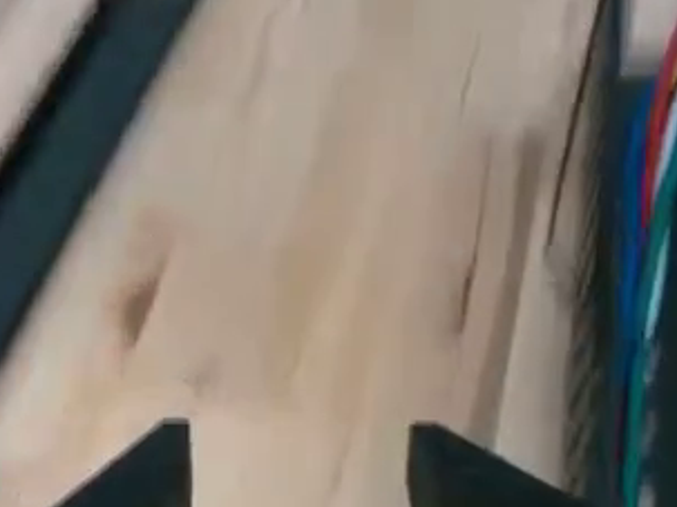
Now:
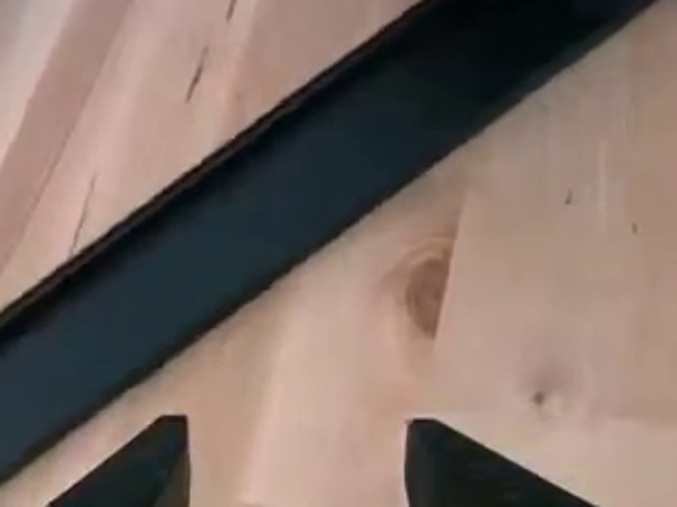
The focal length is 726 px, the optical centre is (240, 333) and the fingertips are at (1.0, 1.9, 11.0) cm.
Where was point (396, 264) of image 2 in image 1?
[117, 290]
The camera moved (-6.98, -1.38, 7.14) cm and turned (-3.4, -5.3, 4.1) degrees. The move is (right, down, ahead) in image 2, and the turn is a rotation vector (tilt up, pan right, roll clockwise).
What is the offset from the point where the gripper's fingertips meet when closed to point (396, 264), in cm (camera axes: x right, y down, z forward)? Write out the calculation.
In image 1: (117, 290)
Lens distortion: small
Without the rotation = (117, 290) rotated by (3.4, 5.3, -4.1) degrees = (180, 254)
Shift in x = 180 - 396 = -216 px
Pixels from centre = 180 - 240 = -60 px
Depth = (focal length × move right - pixels from centre × move ahead) / shift = (726 × (-6.98) - (-60) × 7.14) / (-216) = (-5067.48 - (-428.4)) / (-216) = -4639.08 / (-216) = 21.5 cm
Right of the camera = (x - centre x) × depth / focal length = (396 - 240) × 21.5 / 726 = 4.6 cm
Down from the camera = (y - centre y) × depth / focal length = (264 - 333) × 21.5 / 726 = -2.0 cm
Offset = (right, down, depth) - fingertips = (4.6, -2.0, 21.5) - (1.0, 1.9, 11.0) = (3.6, -3.9, 10.5) cm
Would closing now pinch that exact spot? no
